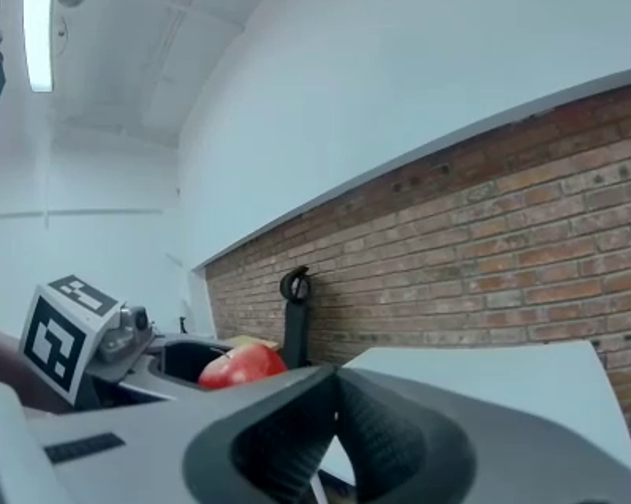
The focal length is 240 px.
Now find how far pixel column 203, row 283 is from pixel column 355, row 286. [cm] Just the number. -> 184.9
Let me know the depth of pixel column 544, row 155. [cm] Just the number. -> 46.4
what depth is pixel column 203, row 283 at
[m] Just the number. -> 2.316
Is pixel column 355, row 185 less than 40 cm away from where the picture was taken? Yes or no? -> No.
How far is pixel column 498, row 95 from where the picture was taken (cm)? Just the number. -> 43.9
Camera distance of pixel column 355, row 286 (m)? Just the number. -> 1.000
